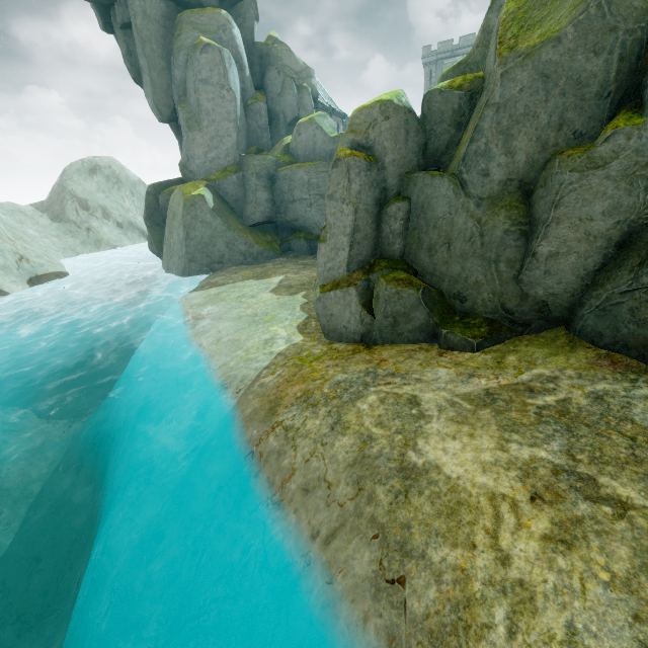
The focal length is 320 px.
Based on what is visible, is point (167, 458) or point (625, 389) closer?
point (625, 389)

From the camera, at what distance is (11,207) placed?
139ft

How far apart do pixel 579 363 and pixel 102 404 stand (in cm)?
1729

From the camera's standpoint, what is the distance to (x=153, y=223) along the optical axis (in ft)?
89.5

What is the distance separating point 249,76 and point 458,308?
26657 millimetres

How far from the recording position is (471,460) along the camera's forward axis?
422cm

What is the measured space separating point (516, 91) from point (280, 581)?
887 cm

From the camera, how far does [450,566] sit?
3422 millimetres

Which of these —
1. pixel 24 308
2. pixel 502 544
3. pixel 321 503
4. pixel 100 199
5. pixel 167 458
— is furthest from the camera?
pixel 100 199

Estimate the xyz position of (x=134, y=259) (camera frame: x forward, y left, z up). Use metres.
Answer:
(45.88, 26.88, 9.10)

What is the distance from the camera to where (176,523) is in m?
6.07

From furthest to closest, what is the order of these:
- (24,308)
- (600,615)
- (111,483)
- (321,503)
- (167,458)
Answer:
(24,308) > (111,483) > (167,458) > (321,503) > (600,615)

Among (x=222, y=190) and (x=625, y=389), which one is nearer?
(x=625, y=389)

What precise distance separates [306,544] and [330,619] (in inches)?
34.1

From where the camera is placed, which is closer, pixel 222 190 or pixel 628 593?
pixel 628 593

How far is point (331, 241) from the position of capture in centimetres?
873

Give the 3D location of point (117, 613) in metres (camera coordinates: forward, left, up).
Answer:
(5.39, 3.43, -4.81)

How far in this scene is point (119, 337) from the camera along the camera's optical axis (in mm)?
24516

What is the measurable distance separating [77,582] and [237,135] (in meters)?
25.2

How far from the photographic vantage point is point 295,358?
8.31 metres

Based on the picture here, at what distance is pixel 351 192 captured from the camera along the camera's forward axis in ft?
25.9

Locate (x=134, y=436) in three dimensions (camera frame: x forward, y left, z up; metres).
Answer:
(9.09, 5.32, -3.17)

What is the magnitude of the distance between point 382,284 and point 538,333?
11.2ft
